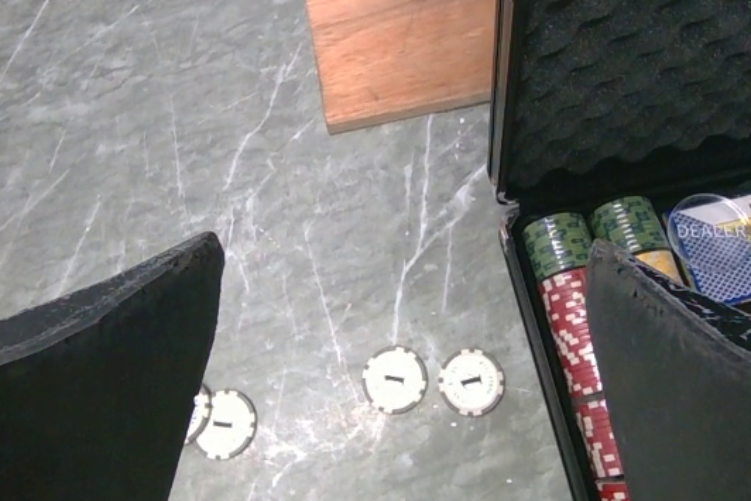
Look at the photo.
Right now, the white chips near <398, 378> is 25.3cm from the gripper tips.
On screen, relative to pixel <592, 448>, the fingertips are higher.
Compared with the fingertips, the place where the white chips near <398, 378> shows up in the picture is lower.
